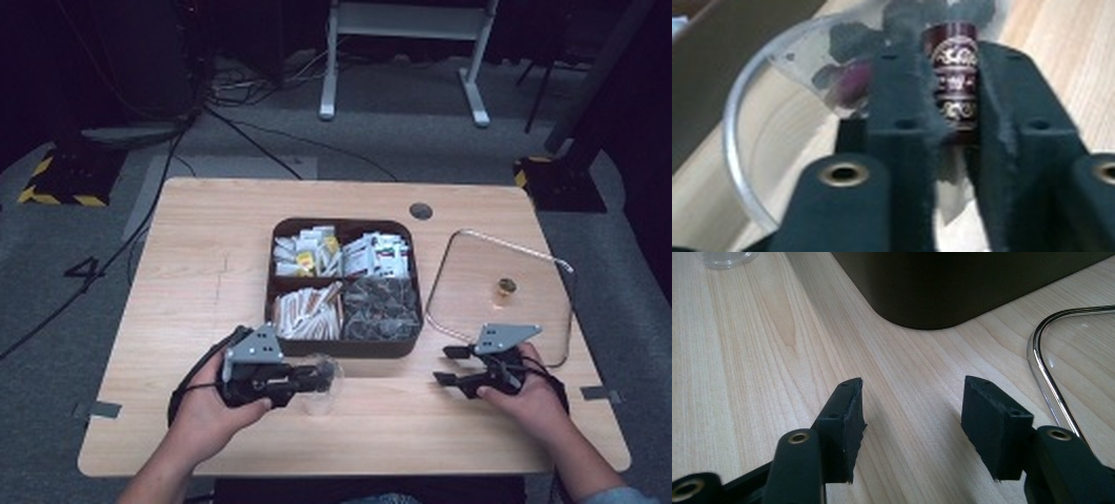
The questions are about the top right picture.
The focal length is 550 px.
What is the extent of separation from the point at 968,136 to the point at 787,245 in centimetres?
5.2

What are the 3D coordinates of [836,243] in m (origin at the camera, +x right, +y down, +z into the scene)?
(-0.007, 0.014, 0.066)

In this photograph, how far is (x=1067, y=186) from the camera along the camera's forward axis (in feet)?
0.255

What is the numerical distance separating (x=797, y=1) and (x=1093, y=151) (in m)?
0.145

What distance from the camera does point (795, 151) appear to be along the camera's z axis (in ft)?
0.727

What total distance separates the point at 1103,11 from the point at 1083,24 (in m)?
0.019

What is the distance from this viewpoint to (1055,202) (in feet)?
0.275

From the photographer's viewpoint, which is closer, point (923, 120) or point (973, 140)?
point (923, 120)

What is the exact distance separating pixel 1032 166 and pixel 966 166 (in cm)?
3.4

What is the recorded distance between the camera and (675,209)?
0.199 m

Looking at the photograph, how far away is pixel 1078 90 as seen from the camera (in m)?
0.266

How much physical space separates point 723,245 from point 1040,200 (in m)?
0.140

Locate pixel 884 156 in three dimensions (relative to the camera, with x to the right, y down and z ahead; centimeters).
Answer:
(-0.1, 0.5, 8.5)

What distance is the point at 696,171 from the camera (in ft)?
0.684

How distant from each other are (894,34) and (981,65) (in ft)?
0.110

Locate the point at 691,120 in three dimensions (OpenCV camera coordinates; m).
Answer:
(-0.071, -0.002, 0.196)

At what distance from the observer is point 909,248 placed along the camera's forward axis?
0.088 m

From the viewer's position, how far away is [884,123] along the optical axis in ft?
0.287

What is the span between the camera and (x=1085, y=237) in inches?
2.82
